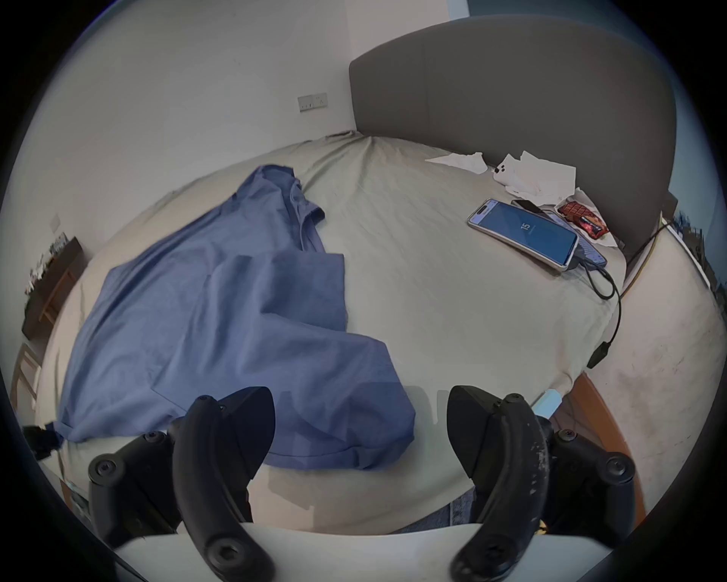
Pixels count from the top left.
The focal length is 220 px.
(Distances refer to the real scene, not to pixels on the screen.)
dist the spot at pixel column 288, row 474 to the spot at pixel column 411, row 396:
10.2 centimetres
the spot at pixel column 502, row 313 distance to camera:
17.6 centimetres
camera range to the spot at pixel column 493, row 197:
34.3 centimetres
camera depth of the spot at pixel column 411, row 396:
13.8 centimetres
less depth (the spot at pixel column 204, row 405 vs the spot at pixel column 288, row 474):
the spot at pixel column 204, row 405
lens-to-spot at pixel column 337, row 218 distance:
31.5 centimetres
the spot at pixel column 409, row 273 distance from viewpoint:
22.1 centimetres
